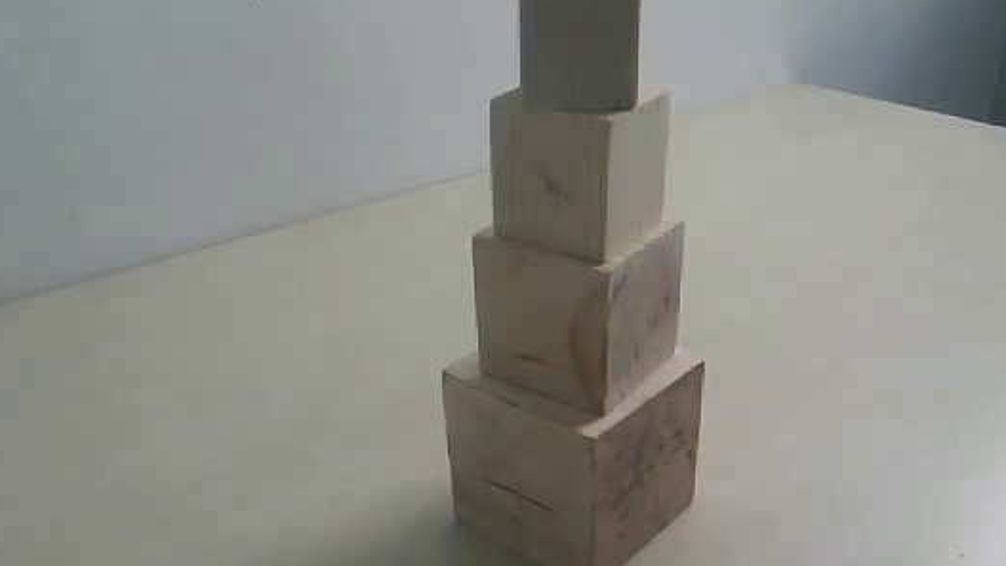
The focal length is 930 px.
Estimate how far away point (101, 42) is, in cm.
61.0
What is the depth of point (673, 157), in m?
0.880
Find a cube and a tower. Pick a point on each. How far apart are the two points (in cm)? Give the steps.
Cube: at (574, 488), depth ≈ 36.2 cm
Tower: at (574, 406), depth ≈ 36.5 cm
Gap across the image ≈ 3.2 cm
Depth gap = 36.5 - 36.2 = 0.3 cm
Total distance = √(gap across the image² + depth gap²) = √(3.2² + 0.3²) = 3.2 cm
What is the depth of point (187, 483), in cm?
45.8
